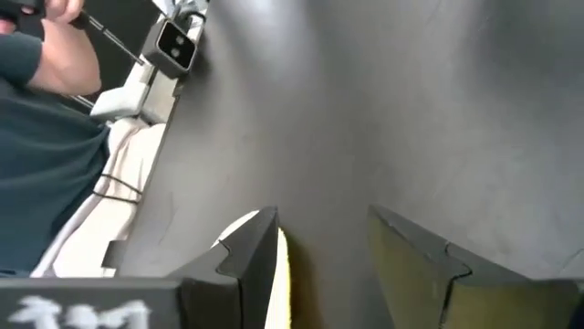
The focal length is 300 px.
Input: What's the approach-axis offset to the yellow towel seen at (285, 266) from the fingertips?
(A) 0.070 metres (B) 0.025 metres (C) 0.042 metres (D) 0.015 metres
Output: C
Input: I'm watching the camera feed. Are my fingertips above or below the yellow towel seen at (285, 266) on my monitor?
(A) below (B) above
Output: B
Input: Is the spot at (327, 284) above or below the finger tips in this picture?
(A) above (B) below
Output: B
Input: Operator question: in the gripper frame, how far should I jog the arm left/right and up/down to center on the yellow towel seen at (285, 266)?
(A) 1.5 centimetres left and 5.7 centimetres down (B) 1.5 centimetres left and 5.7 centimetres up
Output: A
